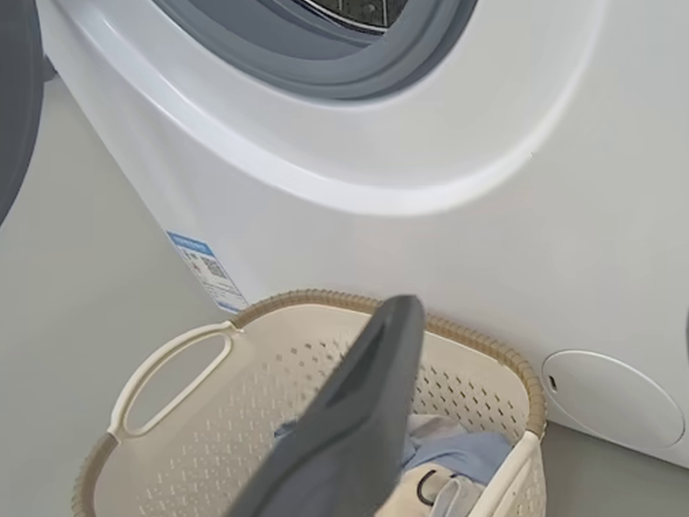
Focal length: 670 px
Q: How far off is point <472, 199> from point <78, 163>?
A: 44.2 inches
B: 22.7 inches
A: A
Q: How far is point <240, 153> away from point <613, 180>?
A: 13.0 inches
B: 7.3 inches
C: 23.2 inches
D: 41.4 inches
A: A
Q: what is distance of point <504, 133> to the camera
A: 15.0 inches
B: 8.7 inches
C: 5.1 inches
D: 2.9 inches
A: A
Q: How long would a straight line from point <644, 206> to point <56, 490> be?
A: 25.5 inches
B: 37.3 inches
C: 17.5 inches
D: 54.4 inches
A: A
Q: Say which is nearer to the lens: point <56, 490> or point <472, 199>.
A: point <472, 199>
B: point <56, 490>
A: A
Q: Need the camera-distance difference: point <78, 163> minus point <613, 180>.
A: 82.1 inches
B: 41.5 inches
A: B
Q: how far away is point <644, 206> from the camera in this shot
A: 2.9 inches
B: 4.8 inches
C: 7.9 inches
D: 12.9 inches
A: D
